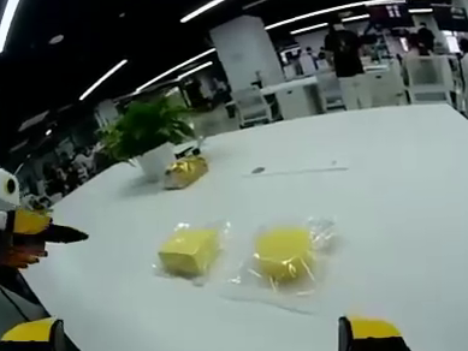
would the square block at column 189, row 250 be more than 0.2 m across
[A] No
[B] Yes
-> [A] No
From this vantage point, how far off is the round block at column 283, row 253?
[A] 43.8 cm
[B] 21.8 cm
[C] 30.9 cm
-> [C] 30.9 cm
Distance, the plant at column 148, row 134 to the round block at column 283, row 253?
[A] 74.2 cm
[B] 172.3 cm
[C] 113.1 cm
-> [A] 74.2 cm
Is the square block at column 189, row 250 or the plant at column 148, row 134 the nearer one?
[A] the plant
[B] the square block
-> [B] the square block
